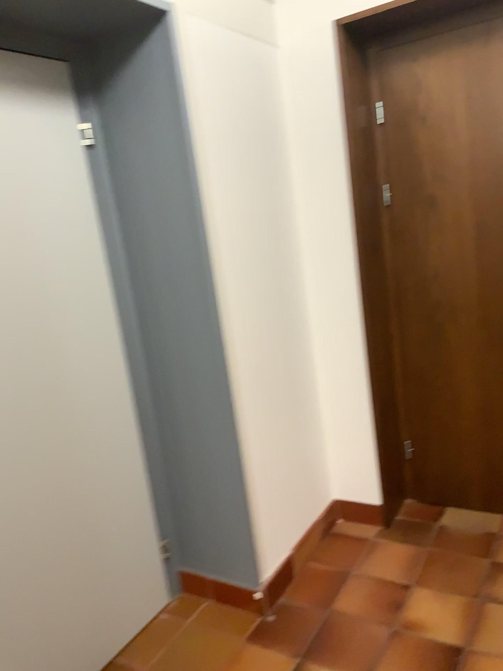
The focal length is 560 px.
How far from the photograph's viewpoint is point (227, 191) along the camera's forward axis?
78.6 inches

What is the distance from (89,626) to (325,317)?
1538 millimetres

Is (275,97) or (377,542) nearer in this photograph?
(275,97)

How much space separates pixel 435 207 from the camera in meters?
2.43

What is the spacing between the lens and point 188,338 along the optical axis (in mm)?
2068

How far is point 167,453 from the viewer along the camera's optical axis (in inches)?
89.1

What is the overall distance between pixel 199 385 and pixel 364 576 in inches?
41.4

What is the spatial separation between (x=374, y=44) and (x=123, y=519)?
221 centimetres

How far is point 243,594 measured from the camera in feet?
7.31

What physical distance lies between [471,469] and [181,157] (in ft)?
6.29

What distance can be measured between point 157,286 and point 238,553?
1.09 m

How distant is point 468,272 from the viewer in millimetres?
2416

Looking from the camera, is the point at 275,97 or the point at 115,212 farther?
the point at 275,97

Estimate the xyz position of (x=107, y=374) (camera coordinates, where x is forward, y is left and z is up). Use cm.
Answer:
(202, 52, -17)

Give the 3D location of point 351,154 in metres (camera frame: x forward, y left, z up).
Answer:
(2.32, -0.42, 0.72)

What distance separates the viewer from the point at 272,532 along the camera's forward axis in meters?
2.25

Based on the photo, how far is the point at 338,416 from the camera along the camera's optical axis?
2629mm

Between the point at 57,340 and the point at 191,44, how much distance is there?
1060 mm

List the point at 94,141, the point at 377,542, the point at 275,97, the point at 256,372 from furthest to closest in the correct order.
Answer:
the point at 377,542, the point at 275,97, the point at 256,372, the point at 94,141

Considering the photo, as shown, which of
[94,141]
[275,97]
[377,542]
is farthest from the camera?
[377,542]

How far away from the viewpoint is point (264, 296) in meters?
2.20

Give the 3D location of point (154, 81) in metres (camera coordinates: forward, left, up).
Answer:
(1.87, 0.32, 0.83)

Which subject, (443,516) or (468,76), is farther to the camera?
(443,516)
